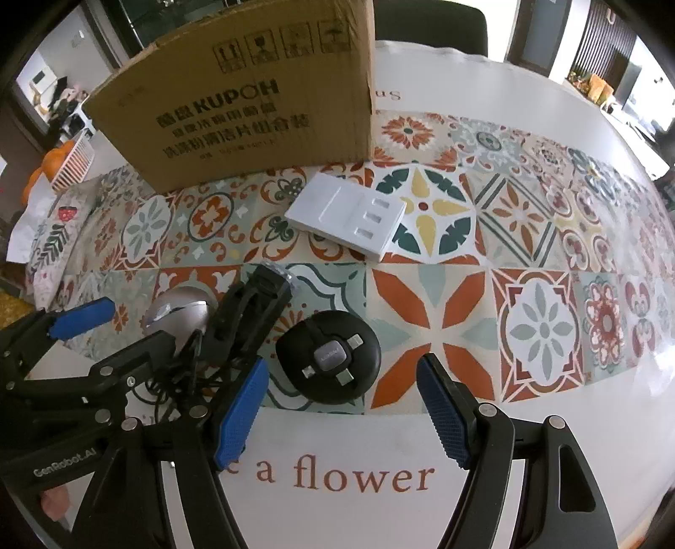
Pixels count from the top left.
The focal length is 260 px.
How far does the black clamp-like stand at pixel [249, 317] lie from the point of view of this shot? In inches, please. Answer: Maybe 5.8 in.
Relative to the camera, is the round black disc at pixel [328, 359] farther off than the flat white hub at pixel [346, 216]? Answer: Nope.
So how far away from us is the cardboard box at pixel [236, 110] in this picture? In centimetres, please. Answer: Around 14.3 cm.
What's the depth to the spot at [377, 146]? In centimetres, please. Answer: About 21.6 cm from the camera.
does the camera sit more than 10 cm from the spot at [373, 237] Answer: Yep.
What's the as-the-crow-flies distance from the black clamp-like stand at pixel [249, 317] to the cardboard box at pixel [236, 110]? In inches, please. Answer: 5.8 in
